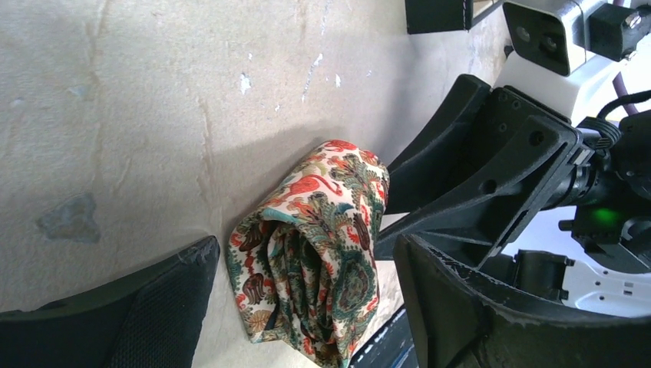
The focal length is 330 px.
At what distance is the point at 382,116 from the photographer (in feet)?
0.832

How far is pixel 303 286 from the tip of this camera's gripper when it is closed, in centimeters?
2.6

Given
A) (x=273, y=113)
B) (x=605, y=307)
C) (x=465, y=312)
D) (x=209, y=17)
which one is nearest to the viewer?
(x=465, y=312)

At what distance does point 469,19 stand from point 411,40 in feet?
0.165

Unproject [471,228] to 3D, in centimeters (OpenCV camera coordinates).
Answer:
(8.8, 2.6, 20.4)

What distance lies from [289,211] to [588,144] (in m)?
0.192

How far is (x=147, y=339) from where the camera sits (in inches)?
3.49

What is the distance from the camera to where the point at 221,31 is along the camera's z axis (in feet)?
0.442

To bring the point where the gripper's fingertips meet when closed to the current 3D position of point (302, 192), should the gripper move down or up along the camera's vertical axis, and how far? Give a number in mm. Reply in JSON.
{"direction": "up", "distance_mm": 23}

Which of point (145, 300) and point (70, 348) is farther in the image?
point (145, 300)

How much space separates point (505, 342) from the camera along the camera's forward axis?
67 mm

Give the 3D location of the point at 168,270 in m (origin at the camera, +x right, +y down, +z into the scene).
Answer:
(-0.050, 0.026, 0.102)

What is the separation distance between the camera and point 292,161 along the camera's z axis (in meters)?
0.183

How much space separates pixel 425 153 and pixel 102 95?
169mm

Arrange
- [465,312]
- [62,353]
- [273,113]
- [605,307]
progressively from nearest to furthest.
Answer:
[62,353] < [465,312] < [273,113] < [605,307]

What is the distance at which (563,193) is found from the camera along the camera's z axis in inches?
8.53

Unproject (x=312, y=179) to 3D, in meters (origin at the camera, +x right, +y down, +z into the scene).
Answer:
(-0.008, -0.003, 0.152)

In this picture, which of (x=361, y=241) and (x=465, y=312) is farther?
(x=361, y=241)

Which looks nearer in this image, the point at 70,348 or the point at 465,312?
the point at 70,348

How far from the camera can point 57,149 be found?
3.90 inches

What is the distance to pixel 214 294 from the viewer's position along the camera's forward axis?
0.157 m

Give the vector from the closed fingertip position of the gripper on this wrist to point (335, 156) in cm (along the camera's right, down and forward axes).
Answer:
(1.0, -4.0, 1.8)

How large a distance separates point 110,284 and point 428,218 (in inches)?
5.99

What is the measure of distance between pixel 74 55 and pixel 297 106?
10.0 cm

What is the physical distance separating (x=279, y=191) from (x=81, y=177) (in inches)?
2.87

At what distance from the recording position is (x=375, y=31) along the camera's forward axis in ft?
0.737

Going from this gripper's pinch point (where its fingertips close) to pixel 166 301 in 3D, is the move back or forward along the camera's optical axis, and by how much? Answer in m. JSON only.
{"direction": "back", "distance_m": 0.050}
